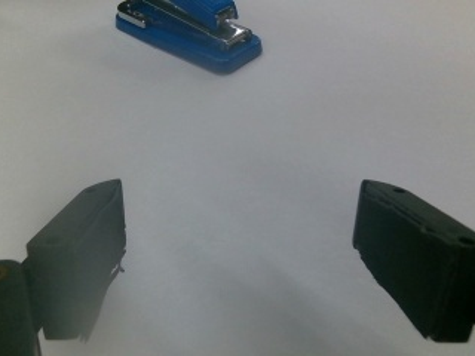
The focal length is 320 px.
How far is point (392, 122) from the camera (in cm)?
19.4
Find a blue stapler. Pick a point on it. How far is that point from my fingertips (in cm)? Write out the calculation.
Where the fingertips would meet: at (235, 196), depth: about 11.2 cm
Blue stapler: at (190, 27), depth: about 24.2 cm
Ahead = object depth - fingertip depth = 24.2 - 11.2 = 13.0 cm
Right of the fingertips: about -2.3 cm
Down from the fingertips: about -11.9 cm
Distance = sqrt(ahead^2 + right^2 + down^2) = sqrt(13.0^2 + (-2.3)^2 + (-11.9)^2) = 17.8 cm
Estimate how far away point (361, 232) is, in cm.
9.0
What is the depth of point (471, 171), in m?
0.17
